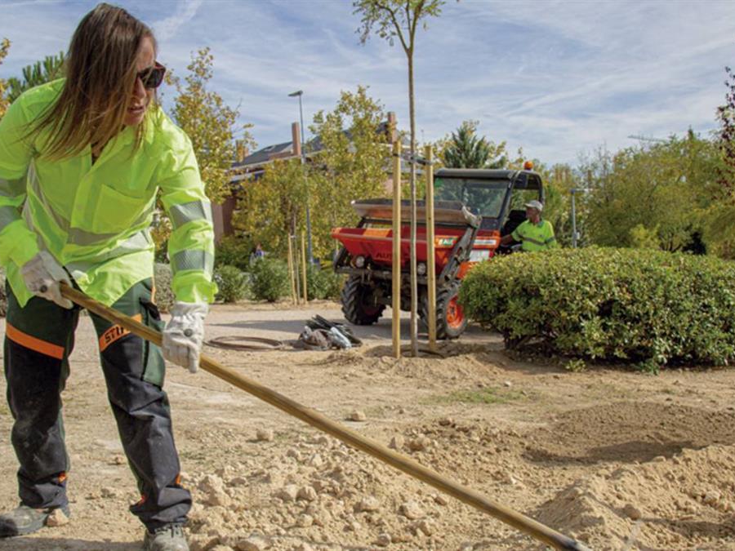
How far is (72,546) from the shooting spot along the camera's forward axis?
10.1 feet

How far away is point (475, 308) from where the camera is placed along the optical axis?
858 centimetres

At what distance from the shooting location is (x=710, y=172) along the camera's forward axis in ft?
59.8

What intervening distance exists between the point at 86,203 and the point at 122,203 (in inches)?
5.4

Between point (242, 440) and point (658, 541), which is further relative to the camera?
point (242, 440)

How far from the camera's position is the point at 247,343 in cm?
951

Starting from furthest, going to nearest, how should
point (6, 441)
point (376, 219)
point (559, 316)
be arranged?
point (376, 219) → point (559, 316) → point (6, 441)

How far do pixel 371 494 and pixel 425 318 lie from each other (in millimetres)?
6654

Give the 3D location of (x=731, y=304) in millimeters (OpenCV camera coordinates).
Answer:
(3749, 303, 8176)

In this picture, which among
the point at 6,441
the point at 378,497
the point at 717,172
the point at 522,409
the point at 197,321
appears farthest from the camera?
the point at 717,172

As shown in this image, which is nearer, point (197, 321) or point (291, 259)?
point (197, 321)

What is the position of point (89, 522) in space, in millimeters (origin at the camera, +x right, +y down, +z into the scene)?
(-1208, 1075, 3369)

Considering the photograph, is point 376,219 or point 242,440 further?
point 376,219

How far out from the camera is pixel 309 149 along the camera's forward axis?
28.1m

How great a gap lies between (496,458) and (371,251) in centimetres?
649

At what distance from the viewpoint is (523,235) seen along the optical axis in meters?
10.9

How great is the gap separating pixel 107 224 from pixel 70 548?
129cm

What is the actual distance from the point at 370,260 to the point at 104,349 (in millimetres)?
7914

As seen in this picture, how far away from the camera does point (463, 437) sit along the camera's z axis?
4623 mm

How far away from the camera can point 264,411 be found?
5.75 m

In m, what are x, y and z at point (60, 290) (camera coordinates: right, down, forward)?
(-1.14, 0.05, 2.87)

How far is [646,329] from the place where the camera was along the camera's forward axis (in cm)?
789

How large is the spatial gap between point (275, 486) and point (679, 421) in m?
3.11
